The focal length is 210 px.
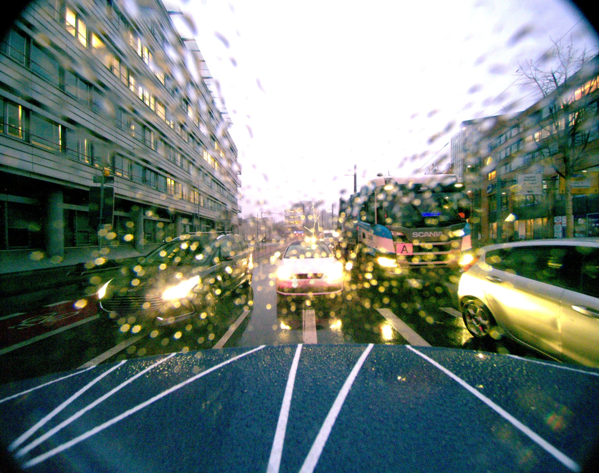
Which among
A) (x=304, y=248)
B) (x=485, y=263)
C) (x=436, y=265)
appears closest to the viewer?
(x=485, y=263)

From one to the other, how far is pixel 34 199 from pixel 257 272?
11599mm

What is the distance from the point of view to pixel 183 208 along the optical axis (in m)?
22.4

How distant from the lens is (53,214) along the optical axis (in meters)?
10.6

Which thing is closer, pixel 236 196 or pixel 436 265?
pixel 436 265

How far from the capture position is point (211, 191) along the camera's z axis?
30.8m

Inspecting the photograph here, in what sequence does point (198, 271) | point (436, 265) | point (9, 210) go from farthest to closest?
point (9, 210) → point (436, 265) → point (198, 271)

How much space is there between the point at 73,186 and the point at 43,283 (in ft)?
18.4

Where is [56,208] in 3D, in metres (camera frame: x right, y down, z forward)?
(-12.34, -1.52, 10.63)

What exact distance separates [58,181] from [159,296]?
41.2 feet

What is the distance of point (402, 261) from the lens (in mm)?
5022

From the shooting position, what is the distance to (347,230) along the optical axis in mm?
10166

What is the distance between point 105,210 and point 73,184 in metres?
2.67

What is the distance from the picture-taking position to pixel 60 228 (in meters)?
10.8

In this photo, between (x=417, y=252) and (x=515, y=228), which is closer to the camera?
(x=417, y=252)

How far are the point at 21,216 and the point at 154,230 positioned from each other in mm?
9532

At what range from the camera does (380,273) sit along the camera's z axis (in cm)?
516

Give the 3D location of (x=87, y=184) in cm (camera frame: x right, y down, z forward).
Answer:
(-1186, -303, 1173)

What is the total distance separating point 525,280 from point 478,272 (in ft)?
1.53

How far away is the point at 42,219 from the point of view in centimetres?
1076

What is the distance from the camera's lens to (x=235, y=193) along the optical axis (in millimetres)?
45462

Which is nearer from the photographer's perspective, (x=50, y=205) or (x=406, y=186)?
(x=406, y=186)

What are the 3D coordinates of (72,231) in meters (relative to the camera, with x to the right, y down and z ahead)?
(-13.20, -0.41, 12.16)
